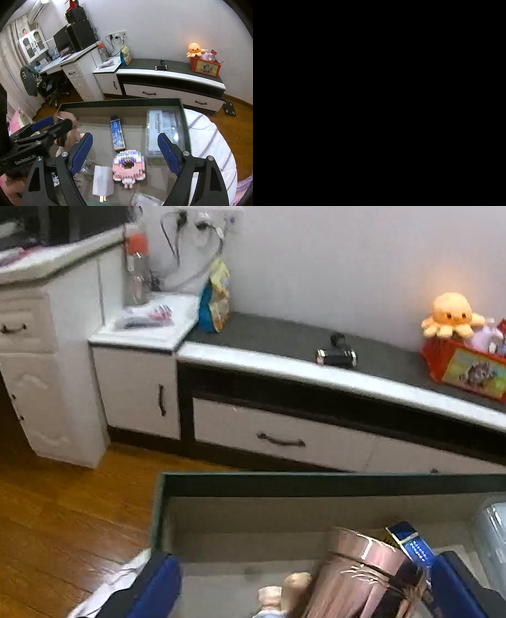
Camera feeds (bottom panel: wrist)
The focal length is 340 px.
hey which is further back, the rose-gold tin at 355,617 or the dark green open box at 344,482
The dark green open box is farther.
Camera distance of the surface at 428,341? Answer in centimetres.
110.2 cm, roughly.
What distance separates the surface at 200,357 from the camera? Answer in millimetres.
The depth is 972 mm.
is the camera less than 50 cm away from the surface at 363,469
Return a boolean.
False
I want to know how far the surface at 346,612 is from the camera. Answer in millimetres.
The depth is 91 mm.
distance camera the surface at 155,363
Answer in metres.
Estimated at 0.993 m.
